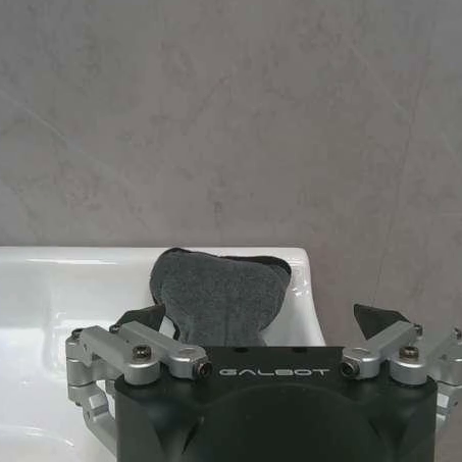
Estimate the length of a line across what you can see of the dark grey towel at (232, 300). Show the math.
Physical span ≈ 9.5 cm
Edge pixels: (152, 293), (281, 305)
Span in pixels = √((281 - 152)² + (305 - 293)²) = 130 px
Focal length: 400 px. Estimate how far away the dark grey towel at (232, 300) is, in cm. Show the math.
Distance from the camera = focal length · physical span / span in pixels = 400 · 9.5 / 130 = 29.2 cm
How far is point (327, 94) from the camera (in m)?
0.295
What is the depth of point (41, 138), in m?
0.295
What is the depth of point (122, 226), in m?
0.333
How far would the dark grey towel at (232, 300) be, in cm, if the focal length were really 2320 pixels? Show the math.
Distance from the camera = focal length · physical span / span in pixels = 2320 · 9.5 / 130 = 169.5 cm
